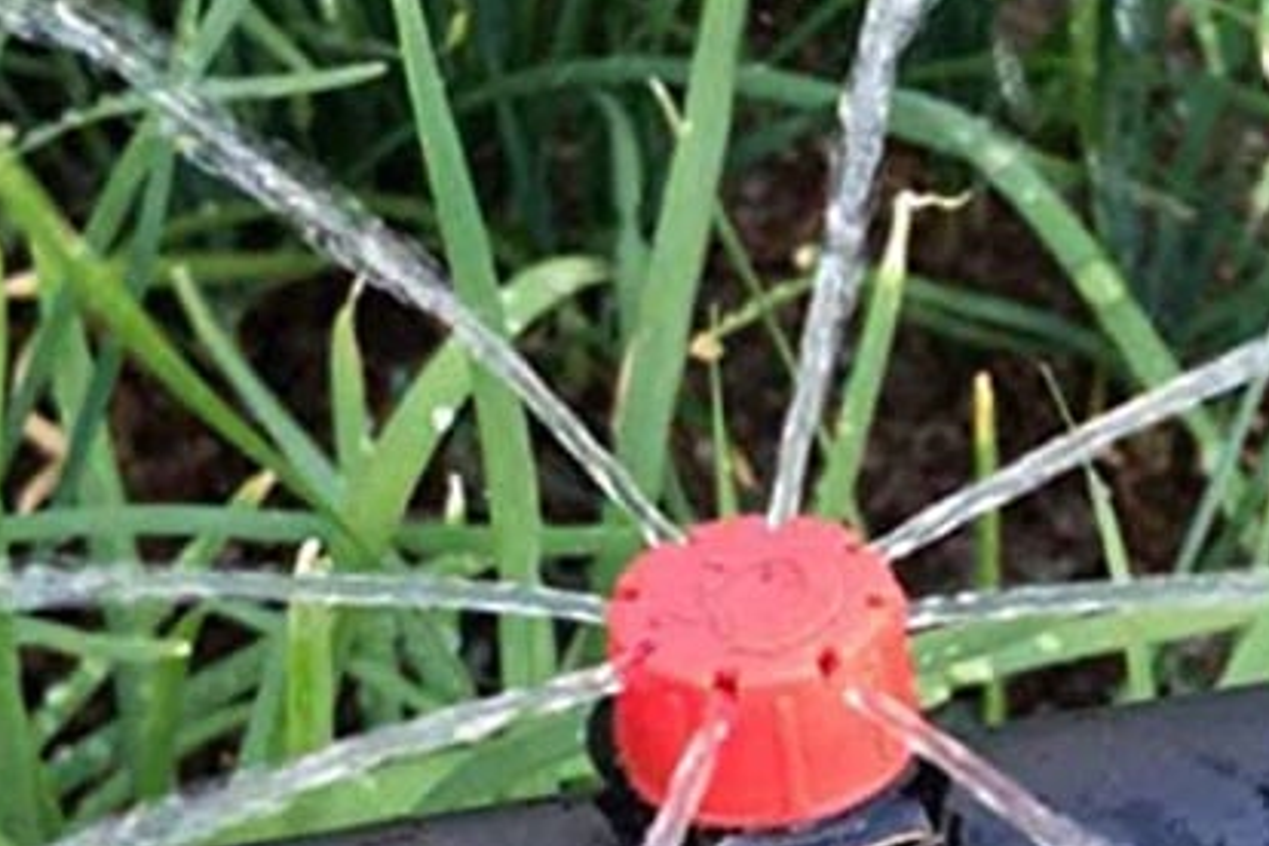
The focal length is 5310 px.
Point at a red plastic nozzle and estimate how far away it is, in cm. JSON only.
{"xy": [761, 663], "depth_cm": 27.8}
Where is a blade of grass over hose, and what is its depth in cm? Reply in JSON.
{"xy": [464, 234], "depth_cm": 33.4}
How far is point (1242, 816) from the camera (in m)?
0.296
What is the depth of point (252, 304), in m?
0.443
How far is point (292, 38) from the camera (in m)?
0.424
